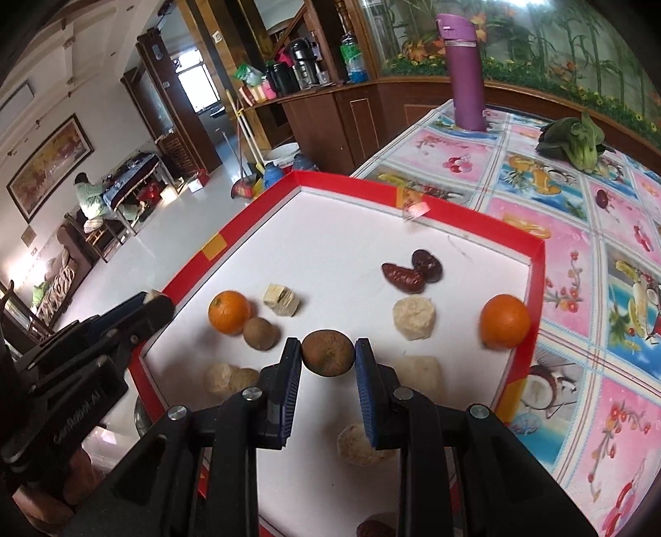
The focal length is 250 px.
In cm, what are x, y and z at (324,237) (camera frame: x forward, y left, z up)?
(22.6, 0.2, 3.7)

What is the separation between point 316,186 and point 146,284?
82.33 inches

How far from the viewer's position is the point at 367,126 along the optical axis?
48.78 inches

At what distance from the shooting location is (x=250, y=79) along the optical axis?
1281mm

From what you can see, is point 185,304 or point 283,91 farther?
point 283,91

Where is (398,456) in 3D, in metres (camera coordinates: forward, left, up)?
(0.108, -0.038, -0.095)

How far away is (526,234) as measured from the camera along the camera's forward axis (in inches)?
5.77

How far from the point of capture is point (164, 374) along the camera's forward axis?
0.572ft

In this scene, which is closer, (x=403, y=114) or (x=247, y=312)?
(x=247, y=312)

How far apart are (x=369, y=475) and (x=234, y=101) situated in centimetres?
216.8

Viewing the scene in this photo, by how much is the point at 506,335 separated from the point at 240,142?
2260mm

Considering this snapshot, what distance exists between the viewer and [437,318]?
0.154 meters

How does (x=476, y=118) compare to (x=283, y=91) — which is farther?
(x=283, y=91)

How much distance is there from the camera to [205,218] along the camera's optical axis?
82.92 inches

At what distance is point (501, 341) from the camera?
0.380 feet

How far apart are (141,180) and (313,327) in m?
3.621

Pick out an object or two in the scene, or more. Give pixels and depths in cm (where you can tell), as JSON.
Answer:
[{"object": "brown round fruit", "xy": [329, 358], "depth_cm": 11.5}, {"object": "fruit-patterned cloth", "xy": [578, 264]}, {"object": "person", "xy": [89, 198]}, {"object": "pale cube", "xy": [282, 300], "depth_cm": 16.3}, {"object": "purple bottle", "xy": [467, 70]}, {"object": "small brown fruit", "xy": [260, 333], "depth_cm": 15.7}]

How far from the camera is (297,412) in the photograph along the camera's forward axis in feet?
0.446
